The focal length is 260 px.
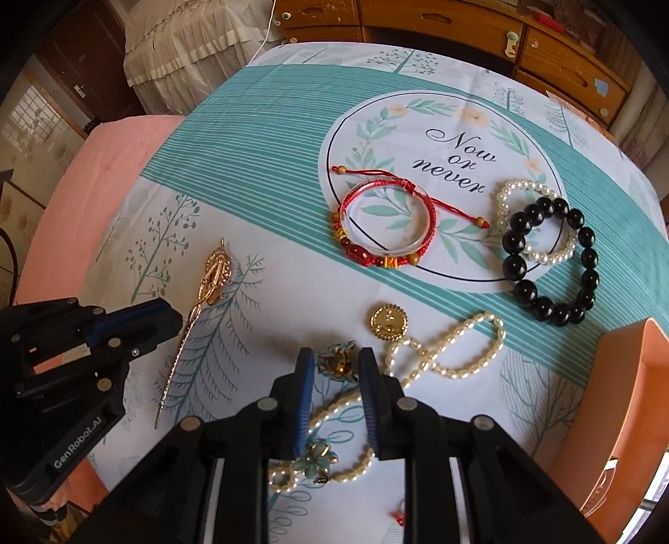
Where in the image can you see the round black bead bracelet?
(515,267)

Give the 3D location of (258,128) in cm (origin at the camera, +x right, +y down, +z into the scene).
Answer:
(-7.3, -15.1, 19.9)

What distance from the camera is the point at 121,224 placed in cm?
20.5

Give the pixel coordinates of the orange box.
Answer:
(627, 397)

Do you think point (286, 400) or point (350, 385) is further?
point (350, 385)

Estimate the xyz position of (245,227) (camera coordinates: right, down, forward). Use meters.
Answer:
(-0.063, -0.043, 0.167)

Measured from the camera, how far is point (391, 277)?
0.461 ft

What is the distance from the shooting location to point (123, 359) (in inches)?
3.32

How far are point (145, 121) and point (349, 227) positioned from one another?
37.04 inches

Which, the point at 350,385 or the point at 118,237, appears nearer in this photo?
the point at 350,385

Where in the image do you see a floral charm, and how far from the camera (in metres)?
(338, 363), 0.125 metres

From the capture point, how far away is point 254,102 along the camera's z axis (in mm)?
220

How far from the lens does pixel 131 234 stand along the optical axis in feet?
0.64

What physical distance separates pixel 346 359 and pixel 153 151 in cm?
70.6

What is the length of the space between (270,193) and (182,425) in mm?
157

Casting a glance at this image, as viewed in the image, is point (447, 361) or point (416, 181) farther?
point (416, 181)

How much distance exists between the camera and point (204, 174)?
0.20 m

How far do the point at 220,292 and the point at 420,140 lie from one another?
182mm

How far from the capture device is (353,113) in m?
0.19

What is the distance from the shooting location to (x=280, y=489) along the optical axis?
0.11m
